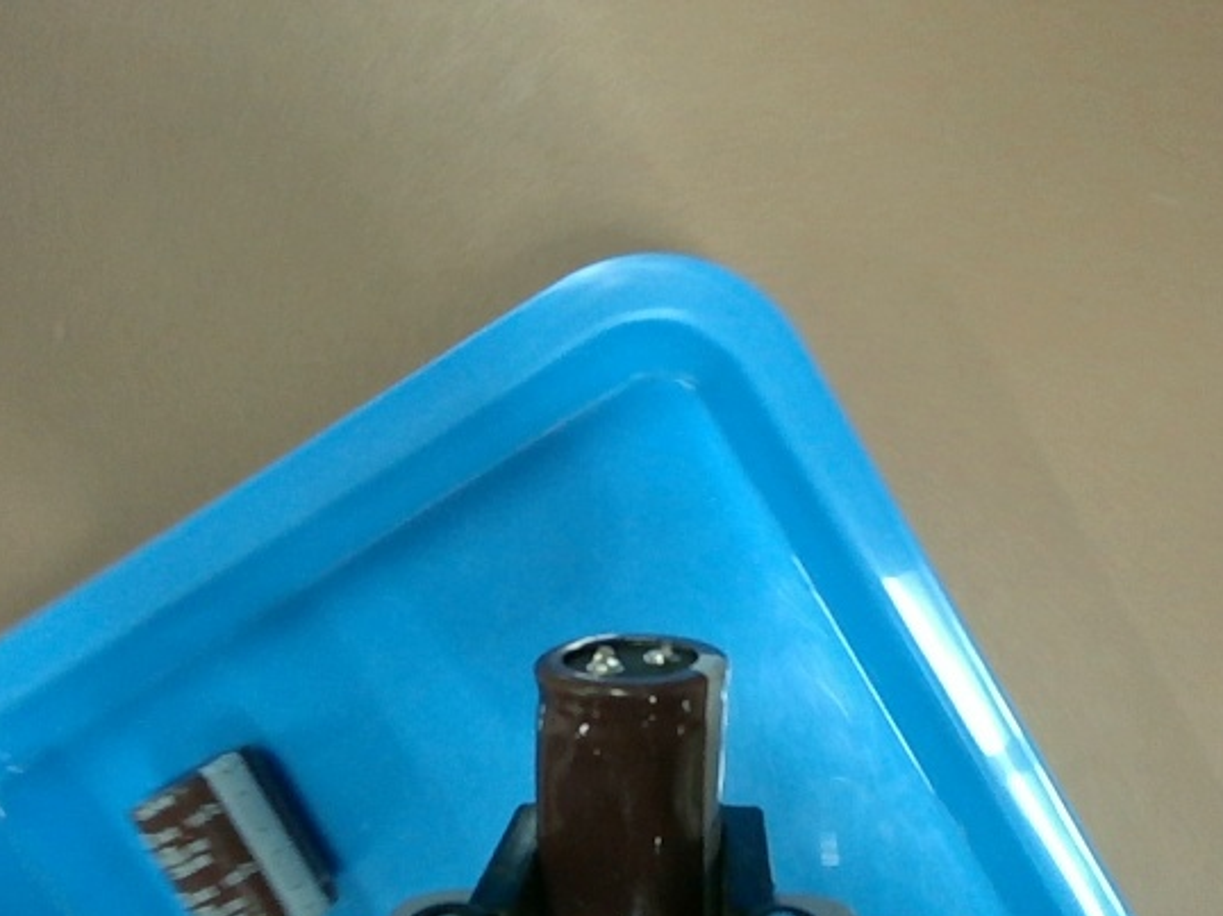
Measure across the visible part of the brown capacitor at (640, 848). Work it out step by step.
True span: about 2.6 cm
Edges: (539, 848), (717, 848)
Span in pixels = 717 - 539 = 178 px
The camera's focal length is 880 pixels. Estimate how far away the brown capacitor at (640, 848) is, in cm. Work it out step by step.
Distance from the camera = focal length * true span / span in pixels = 880 * 2.6 / 178 = 12.9 cm
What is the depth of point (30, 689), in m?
0.195
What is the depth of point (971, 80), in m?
0.209
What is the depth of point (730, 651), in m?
0.226
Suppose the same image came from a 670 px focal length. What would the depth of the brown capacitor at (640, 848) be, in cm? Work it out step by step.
Distance from the camera = focal length * true span / span in pixels = 670 * 2.6 / 178 = 9.8 cm
